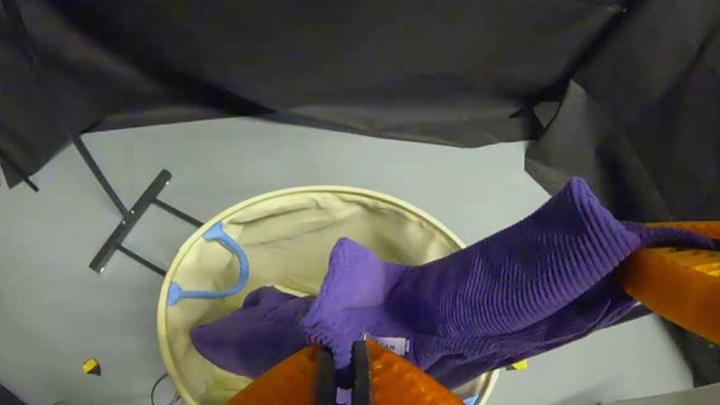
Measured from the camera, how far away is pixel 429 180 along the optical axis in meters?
1.03

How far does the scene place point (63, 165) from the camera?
75.7 centimetres

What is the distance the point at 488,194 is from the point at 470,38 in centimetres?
50.2

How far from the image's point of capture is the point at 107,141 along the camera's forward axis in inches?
32.12

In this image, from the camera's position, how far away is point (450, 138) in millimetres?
1070

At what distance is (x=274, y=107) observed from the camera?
850 mm

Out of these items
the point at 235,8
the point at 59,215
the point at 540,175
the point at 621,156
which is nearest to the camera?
the point at 235,8

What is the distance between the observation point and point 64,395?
56.7 centimetres

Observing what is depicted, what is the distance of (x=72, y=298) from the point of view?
0.66 m

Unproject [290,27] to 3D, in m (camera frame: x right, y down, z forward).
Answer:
(-0.122, -0.351, 0.642)

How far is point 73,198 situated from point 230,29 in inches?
21.86

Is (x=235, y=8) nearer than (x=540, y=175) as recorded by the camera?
Yes

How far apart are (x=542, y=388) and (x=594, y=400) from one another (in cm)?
22.4

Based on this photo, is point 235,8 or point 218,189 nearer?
point 235,8

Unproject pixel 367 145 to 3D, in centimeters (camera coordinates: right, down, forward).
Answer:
(2.0, -16.5, 101.8)

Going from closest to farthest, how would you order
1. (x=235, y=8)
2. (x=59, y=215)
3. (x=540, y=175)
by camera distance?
(x=235, y=8), (x=59, y=215), (x=540, y=175)

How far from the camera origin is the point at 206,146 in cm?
89.5

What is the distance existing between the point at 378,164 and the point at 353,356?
0.89m

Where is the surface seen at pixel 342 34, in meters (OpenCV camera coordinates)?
(-0.031, -0.347, 0.676)

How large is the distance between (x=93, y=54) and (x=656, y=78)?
1.24 m

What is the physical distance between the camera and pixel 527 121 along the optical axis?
3.819ft

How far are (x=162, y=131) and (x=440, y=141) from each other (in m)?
0.73

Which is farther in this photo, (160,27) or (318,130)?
(318,130)
